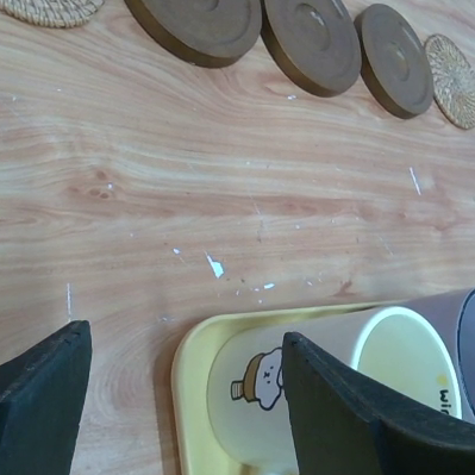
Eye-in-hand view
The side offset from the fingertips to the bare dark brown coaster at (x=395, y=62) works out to 19 cm to the right.
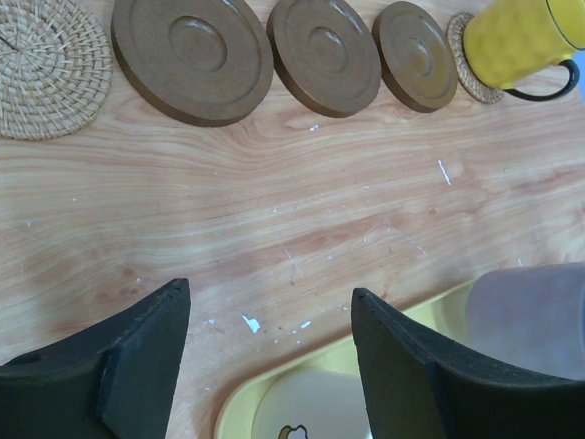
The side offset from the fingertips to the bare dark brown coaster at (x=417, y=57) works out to 14 cm to the right.
